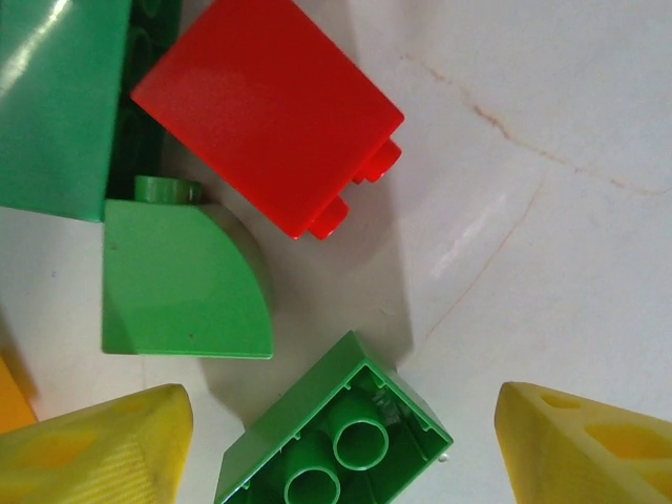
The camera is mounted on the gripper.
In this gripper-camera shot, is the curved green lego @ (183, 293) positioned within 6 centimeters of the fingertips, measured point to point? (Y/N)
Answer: Y
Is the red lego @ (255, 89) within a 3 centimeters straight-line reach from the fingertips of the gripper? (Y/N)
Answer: N
